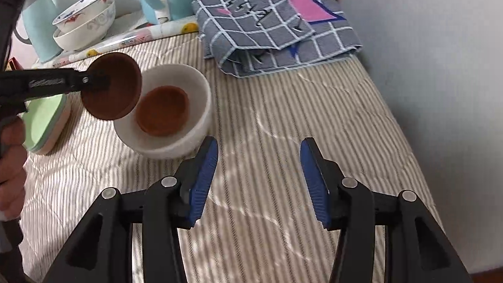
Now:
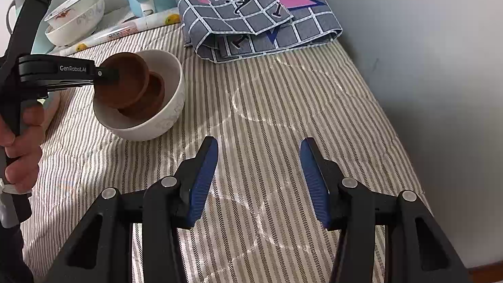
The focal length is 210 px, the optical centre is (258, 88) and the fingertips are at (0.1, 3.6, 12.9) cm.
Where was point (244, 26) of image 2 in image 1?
[267, 40]
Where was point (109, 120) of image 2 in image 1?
[127, 134]
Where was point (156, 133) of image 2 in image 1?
[180, 151]
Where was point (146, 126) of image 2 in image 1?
[169, 144]
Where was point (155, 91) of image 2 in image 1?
[180, 108]
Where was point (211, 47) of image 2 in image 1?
[233, 61]
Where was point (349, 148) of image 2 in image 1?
[370, 165]
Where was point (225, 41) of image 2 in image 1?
[247, 54]
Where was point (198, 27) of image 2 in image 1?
[221, 40]
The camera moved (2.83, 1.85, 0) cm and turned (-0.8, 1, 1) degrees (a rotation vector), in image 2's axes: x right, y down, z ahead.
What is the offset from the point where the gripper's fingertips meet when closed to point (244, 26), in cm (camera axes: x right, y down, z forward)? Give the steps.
Match in image 1: (267, 40)
Lens distortion: small
Without the rotation = (267, 40) rotated by (0.8, -1, -1) degrees = (262, 37)
Disparity in x = 262 - 244 = 18 px
Pixels from centre = 262 - 258 = 4 px
Depth = (focal length * move right - pixels from centre * move ahead) / disparity = (210 * 2.83 - 4 * 0) / 18 = (594.3 - 0) / 18 = 594.3 / 18 = 33.0 cm
Right of the camera ≈ -2.3 cm
Down from the camera ≈ -10.0 cm
From the fingertips = (right, down, depth) - fingertips = (-2.3, -10.0, 33.0) - (0.1, 3.6, 12.9) = (-2.4, -13.6, 20.1) cm
If I closed now, would that point be between the fingertips? no
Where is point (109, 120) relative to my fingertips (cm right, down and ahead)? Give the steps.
Match in image 1: (127, 134)
Lens distortion: too large to triangulate
Depth ≈ 19.6 cm
Right of the camera ≈ -17.3 cm
Down from the camera ≈ 3.7 cm
From the fingertips = (right, down, depth) - fingertips = (-17.3, 3.7, 19.6) - (0.1, 3.6, 12.9) = (-17.4, 0.1, 6.7) cm
If I closed now, would that point be between the fingertips? no
